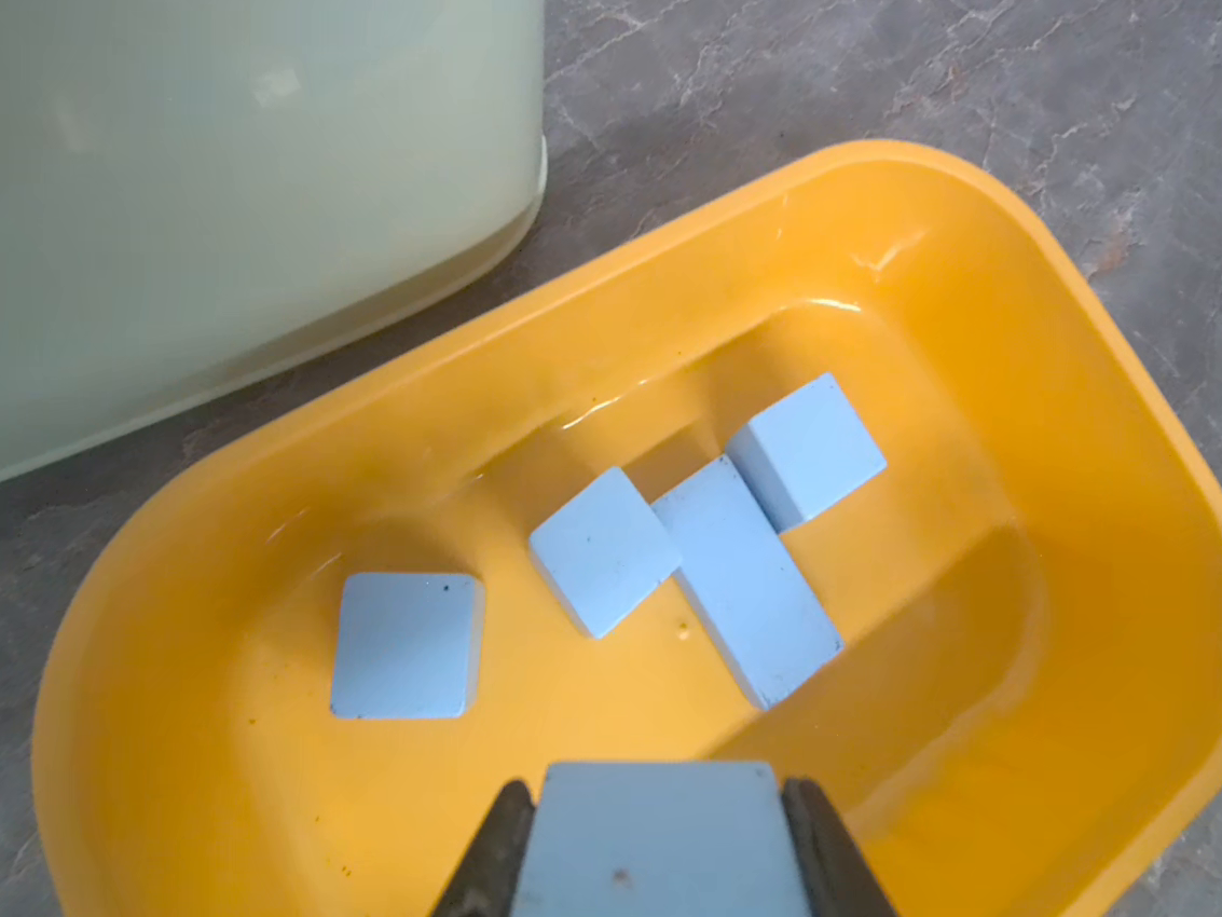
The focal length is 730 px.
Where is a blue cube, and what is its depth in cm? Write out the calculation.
Pixel: (409, 644)
Edge pixels: (336, 645), (480, 648)
Size in the image = sqrt((480 - 336)^2 + (648 - 645)^2) = 144 px
Actual size: about 3.2 cm
Distance from the camera = focal length * actual size / size in the image = 730 * 3.2 / 144 = 16.2 cm
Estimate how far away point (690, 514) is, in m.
0.20
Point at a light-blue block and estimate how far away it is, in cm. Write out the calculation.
Pixel: (754, 600)
Edge pixels: (697, 612), (789, 555)
Size in the image = sqrt((789 - 697)^2 + (612 - 555)^2) = 108 px
Actual size: about 3.0 cm
Distance from the camera = focal length * actual size / size in the image = 730 * 3.0 / 108 = 20.3 cm
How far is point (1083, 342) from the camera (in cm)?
19.0
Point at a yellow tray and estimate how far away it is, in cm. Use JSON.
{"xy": [1027, 716], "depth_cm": 20.8}
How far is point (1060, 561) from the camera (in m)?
0.22
